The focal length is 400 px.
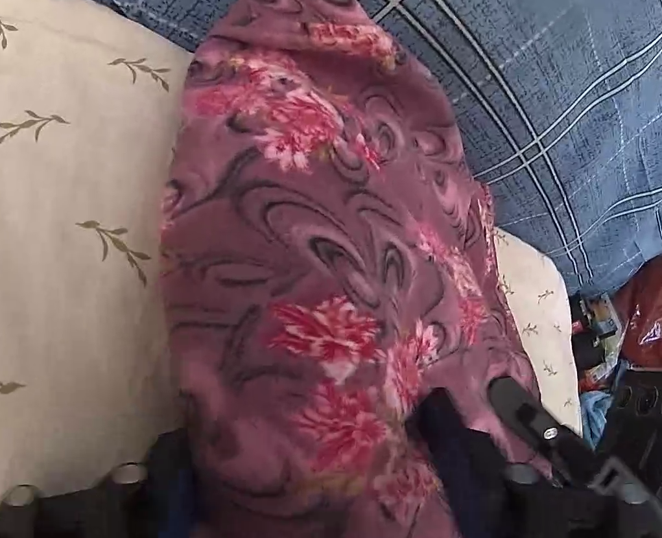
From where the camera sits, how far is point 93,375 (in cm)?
9.4

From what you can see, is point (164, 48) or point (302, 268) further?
point (164, 48)

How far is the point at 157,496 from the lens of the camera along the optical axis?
69 mm

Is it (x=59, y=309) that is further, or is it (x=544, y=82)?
(x=544, y=82)

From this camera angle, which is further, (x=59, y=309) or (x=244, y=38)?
(x=244, y=38)

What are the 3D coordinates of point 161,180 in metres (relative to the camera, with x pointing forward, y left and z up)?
(0.127, 0.059, 0.032)

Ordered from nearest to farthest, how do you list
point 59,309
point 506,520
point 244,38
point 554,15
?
point 506,520 < point 59,309 < point 244,38 < point 554,15

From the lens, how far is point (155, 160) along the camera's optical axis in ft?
0.419

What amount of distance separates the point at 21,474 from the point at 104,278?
0.206ft

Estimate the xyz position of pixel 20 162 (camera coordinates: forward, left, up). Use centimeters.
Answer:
(9.2, 9.6, 3.5)

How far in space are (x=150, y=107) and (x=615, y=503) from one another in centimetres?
18.6

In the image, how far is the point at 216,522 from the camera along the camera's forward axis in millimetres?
79

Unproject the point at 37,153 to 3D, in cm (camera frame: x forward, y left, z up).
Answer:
(9.7, 9.2, 3.8)

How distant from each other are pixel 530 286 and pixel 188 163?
324mm

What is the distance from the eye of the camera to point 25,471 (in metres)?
0.071

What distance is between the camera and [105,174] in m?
0.112

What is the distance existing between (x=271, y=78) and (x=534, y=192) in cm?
23.3

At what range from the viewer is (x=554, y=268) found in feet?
1.193

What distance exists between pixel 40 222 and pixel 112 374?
5.0cm

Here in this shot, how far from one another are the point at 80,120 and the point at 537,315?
373mm

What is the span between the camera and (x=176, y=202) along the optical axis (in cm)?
10.1

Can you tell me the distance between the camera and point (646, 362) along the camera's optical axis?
459 millimetres

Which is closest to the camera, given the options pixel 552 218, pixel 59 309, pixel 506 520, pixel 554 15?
pixel 506 520
